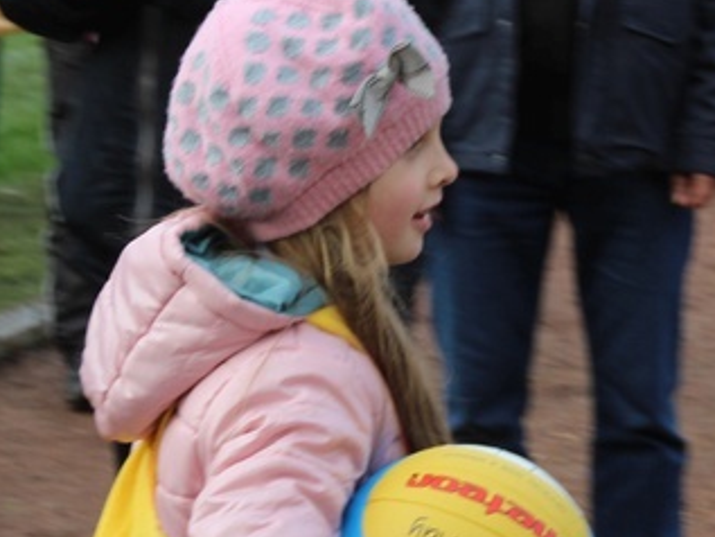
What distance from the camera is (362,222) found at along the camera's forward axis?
306 cm

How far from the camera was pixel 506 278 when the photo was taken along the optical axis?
506 centimetres

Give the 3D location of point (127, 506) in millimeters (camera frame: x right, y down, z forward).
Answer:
(-271, 281, 3144)

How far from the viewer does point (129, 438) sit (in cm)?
306

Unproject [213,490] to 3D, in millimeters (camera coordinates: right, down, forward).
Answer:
(-153, 236, 2814)

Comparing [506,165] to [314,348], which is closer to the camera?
[314,348]

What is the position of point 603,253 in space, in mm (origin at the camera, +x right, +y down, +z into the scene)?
(468, -28, 5016)

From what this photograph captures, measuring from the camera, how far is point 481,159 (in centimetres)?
488

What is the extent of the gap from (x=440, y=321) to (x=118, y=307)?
219 cm

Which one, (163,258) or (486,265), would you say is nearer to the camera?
(163,258)

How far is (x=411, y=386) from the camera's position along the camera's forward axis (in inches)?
120

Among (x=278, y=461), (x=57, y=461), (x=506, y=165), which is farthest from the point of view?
(x=57, y=461)

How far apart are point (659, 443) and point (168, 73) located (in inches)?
60.7

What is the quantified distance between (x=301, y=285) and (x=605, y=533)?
2.26 metres

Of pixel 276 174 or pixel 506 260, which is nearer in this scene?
pixel 276 174

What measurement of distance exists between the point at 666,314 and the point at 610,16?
58 centimetres

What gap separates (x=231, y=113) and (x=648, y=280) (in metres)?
2.16

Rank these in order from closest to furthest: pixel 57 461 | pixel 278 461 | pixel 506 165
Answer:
pixel 278 461
pixel 506 165
pixel 57 461

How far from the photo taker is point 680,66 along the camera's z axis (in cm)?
500

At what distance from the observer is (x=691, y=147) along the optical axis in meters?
4.95

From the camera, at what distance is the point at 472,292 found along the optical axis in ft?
16.6

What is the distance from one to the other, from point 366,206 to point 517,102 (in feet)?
6.43

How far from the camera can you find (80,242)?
162 inches
